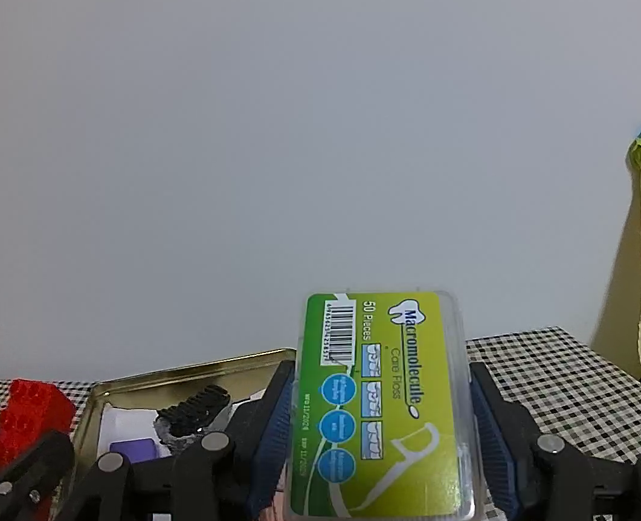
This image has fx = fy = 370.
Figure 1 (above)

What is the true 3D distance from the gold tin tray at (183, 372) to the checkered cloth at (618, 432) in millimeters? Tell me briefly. Somewhere around 381 millimetres.
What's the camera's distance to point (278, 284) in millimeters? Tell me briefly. Its depth is about 369 millimetres.
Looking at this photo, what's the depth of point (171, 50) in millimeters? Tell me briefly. Roughly 294 millimetres.
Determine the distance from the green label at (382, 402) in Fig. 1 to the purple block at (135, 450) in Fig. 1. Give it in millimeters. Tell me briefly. That's roughly 229 millimetres.
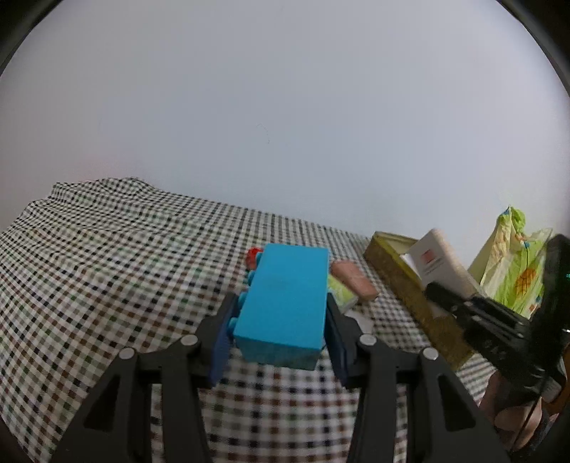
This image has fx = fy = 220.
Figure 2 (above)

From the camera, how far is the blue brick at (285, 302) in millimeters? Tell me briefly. Close to 93 millimetres.
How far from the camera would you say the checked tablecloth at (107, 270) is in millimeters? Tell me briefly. I'd estimate 195 millimetres.
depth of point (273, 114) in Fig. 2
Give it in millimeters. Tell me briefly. Approximately 357 millimetres.
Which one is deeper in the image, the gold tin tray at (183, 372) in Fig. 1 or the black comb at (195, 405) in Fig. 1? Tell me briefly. The farther one is the gold tin tray.
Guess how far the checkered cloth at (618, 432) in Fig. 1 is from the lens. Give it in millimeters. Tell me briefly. It's 210 millimetres away.
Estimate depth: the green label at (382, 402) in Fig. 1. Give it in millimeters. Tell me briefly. About 97 millimetres from the camera.
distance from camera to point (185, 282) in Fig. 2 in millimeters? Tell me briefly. That's 227 millimetres.
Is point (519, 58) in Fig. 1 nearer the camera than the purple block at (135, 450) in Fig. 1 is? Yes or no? No
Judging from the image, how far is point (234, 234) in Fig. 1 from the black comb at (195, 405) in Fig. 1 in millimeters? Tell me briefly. It comes to 164 millimetres.
